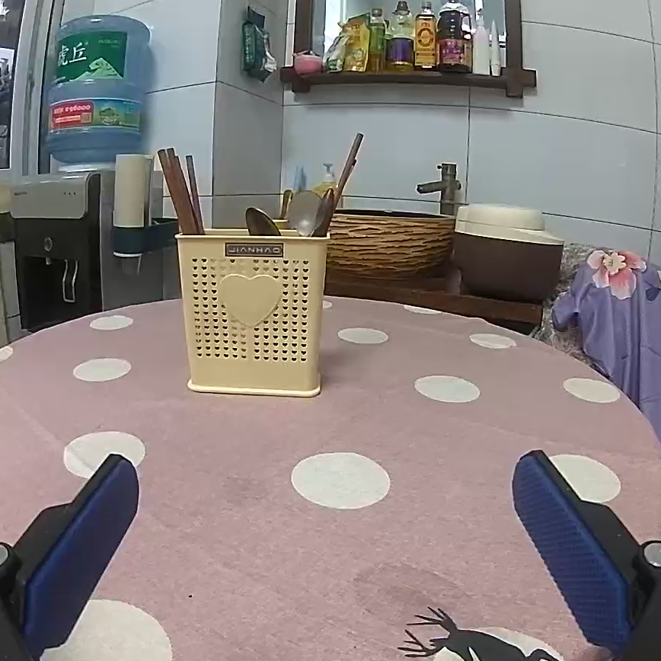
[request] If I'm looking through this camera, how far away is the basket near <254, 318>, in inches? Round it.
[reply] 17 in
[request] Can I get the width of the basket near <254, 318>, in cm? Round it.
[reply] 13 cm
